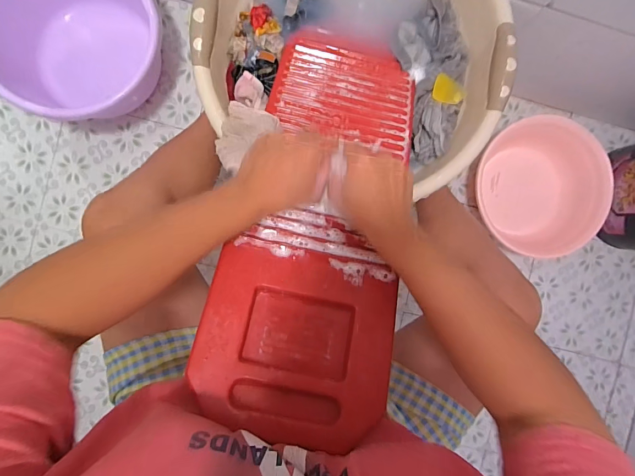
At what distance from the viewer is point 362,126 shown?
0.484 metres

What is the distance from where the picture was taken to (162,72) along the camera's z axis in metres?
0.860

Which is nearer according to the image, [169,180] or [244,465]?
[244,465]

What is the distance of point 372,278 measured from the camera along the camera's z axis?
0.398 meters

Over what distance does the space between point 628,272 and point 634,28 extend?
601mm

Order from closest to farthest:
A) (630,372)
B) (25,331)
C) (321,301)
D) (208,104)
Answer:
(25,331), (321,301), (208,104), (630,372)

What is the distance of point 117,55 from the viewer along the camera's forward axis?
90.0 centimetres

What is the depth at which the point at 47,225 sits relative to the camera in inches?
34.38

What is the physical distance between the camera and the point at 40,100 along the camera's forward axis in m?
0.843

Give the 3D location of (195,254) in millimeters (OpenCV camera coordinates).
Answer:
(-116, 15, 345)

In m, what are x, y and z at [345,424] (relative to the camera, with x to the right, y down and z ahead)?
(0.027, 0.178, 0.346)

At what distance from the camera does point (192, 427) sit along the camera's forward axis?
0.276 m

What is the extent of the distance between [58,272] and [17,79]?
76.4 cm

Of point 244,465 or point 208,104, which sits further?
point 208,104

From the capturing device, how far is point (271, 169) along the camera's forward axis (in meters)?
0.367

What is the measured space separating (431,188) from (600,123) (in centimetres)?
79.6

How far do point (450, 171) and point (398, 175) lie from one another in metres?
0.137

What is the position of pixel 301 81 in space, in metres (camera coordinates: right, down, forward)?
(-0.022, -0.215, 0.498)

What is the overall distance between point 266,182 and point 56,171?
2.492 ft

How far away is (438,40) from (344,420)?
540 millimetres

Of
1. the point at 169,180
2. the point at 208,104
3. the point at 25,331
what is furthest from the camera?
the point at 169,180

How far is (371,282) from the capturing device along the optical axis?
0.396m

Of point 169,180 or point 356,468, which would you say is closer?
point 356,468
